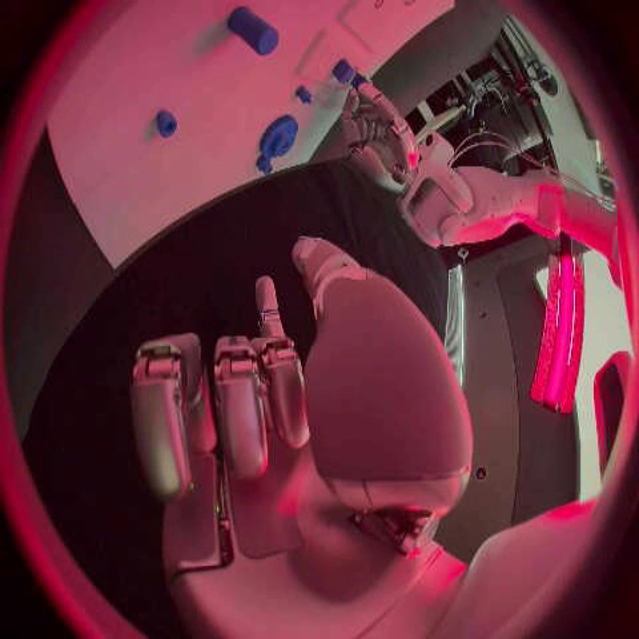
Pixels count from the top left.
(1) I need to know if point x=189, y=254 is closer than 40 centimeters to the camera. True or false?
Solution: true
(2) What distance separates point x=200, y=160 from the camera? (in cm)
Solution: Looks like 13.6 centimeters.
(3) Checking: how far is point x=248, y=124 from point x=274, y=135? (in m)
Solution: 0.044 meters
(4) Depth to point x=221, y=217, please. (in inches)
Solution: That's 8.9 inches.
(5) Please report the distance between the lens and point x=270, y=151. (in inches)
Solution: Depth: 7.9 inches.
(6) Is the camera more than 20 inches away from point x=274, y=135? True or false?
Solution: false
